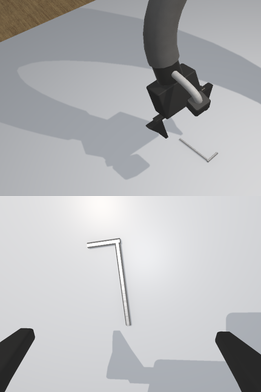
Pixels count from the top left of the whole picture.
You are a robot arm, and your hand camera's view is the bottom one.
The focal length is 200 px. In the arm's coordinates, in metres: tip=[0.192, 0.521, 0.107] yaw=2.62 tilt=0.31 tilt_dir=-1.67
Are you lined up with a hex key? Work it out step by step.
Hex key: pixel (120, 270)
Going straight down, the gripper lands at: (138, 295)
Error right in the picture ≈ -0.017 m
Error up in the picture ≈ 0.024 m
Picture right, in the arm's axes = (cos(yaw), sin(yaw)) = (cos(2.62), sin(2.62)) = (-0.867, 0.498)
Picture up, in the arm's axes = (-sin(yaw), cos(yaw)) = (-0.498, -0.867)
Move = error right × picture right + error up × picture up = -0.017 × (-0.867, 0.498) + 0.024 × (-0.498, -0.867) = (0.003, -0.029) m
Goal = tip + move = (0.192, 0.521) + (0.003, -0.029) = (0.195, 0.492) m
Distance to move = √(0.003² + (-0.029)²) = 0.029 m
Lined up (within 0.02 m)? 0.029 ≥ 0.02, so no
